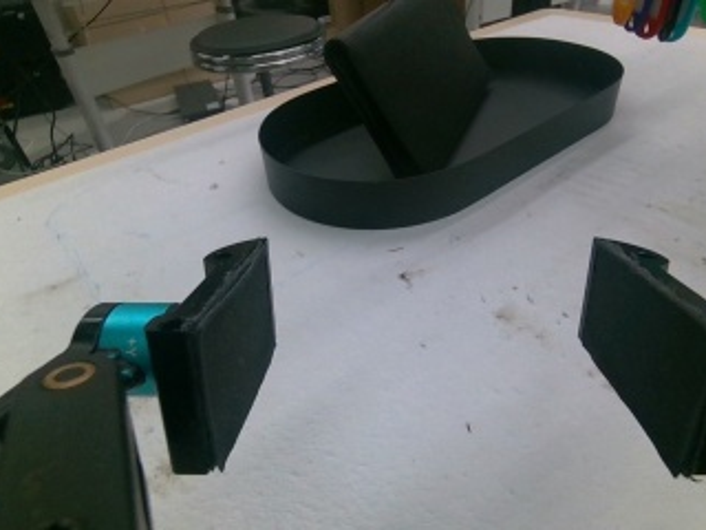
**Can you measure the spot at (x=312, y=36) to the spot at (x=455, y=361)?
[1] 175.0cm
[2] 106.3cm**
[2] 106.3cm

**The spot at (x=656, y=323) is how far from the camera?
[1] 11.1cm
[2] 7.5cm**
[2] 7.5cm

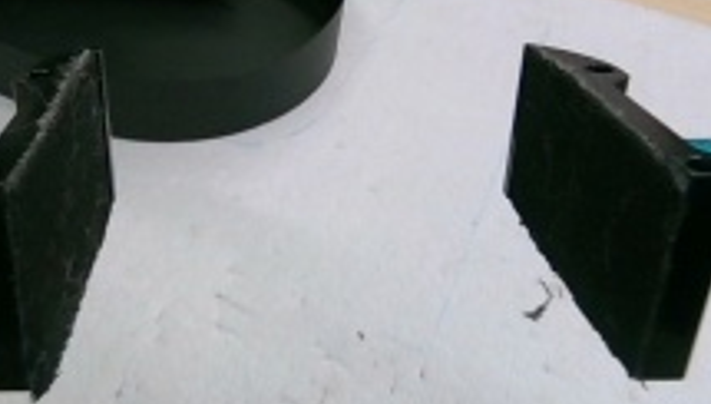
**Can you measure the spot at (x=467, y=322) to the spot at (x=600, y=240)?
[1] 14.3cm
[2] 28.5cm**
[1] 14.3cm

**The spot at (x=600, y=240) is how far from the camera?
[1] 9.4cm
[2] 18.5cm
[3] 2.4cm
[4] 4.8cm**
[1] 9.4cm

